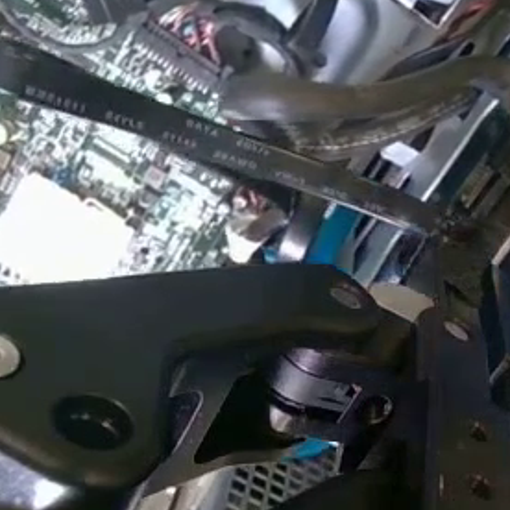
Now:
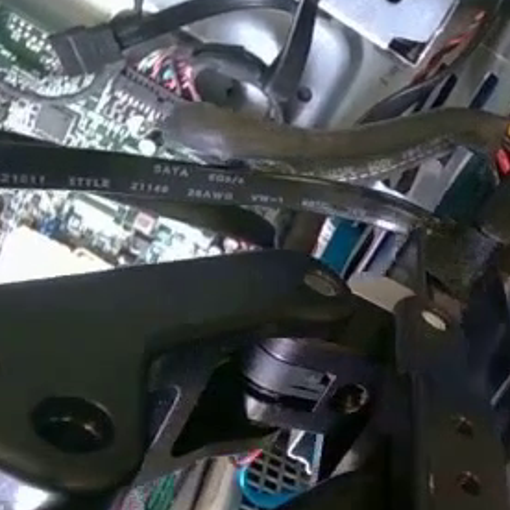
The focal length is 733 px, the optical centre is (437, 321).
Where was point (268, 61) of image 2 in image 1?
[288, 23]
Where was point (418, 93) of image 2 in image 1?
[440, 53]
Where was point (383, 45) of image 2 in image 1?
[408, 4]
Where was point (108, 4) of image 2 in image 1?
out of view
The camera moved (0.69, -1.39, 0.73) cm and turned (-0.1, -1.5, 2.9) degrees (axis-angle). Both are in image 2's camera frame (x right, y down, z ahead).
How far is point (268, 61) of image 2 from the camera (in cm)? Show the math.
Match in image 1: (288, 23)
Lens distortion: small
Corrected for the turn = (288, 23) rotated by (0.1, 1.5, -2.9) degrees = (293, 30)
Shift in y = 30 - 61 = -31 px
Pixels from centre = 30 - 321 = -291 px
Depth = (focal length * move down - pixels from centre * move ahead) / shift = (733 * (-1.39) - (-291) * 0.73) / (-31) = (-1018.87 - (-212.43)) / (-31) = -806.44 / (-31) = 26.0 cm
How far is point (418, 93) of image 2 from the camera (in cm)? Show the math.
Match in image 1: (440, 53)
Lens distortion: small
Corrected for the turn = (440, 53) rotated by (0.1, 1.5, -2.9) degrees = (446, 51)
Shift in y = 51 - 93 = -42 px
Pixels from centre = 51 - 321 = -270 px
Depth = (focal length * move down - pixels from centre * move ahead) / shift = (733 * (-1.39) - (-270) * 0.73) / (-42) = (-1018.87 - (-197.1)) / (-42) = -821.77 / (-42) = 19.6 cm
